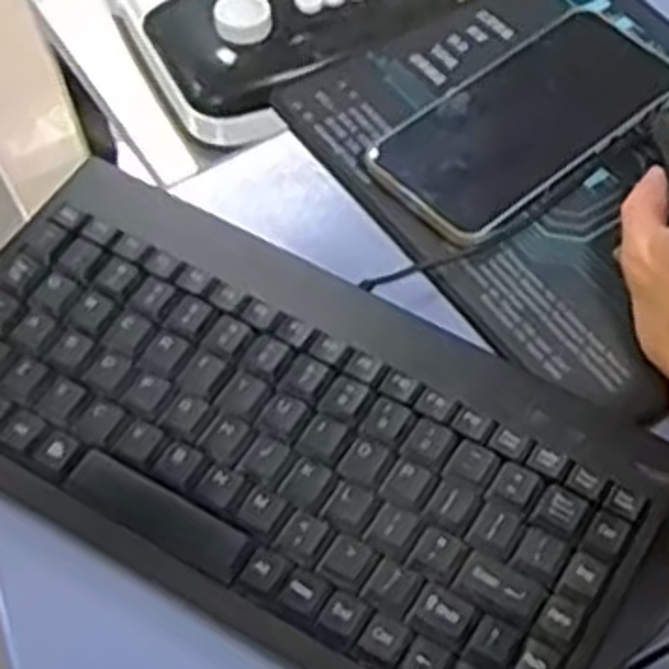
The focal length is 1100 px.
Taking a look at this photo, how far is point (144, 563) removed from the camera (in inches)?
16.10

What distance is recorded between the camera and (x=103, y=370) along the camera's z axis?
17.56 inches

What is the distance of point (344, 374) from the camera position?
43.5cm

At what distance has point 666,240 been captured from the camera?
1.486 feet

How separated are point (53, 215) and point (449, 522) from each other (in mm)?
216

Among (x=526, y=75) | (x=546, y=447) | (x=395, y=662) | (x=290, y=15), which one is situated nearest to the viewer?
(x=395, y=662)

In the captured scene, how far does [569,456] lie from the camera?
410 mm

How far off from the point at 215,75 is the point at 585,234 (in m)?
0.478

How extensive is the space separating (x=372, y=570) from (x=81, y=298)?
0.553ft

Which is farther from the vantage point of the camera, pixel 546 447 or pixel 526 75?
pixel 526 75

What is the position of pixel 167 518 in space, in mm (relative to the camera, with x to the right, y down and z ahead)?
(-62, 69, 412)

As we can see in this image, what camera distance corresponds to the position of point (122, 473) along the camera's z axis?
1.388 feet

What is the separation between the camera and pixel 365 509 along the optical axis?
0.405 meters

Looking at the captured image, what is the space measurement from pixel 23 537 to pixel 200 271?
4.97 inches

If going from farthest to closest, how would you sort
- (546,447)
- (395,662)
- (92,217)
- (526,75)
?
(526,75) > (92,217) > (546,447) > (395,662)

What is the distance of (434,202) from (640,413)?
0.140 metres

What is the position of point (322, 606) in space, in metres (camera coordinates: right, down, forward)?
(-0.004, 0.097, 0.387)

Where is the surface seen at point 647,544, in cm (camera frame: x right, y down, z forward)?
(11.5, 7.7, 39.2)

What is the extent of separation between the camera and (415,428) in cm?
42.1

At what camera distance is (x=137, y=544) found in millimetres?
412

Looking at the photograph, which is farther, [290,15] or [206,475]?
[290,15]

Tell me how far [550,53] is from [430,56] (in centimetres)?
6.1
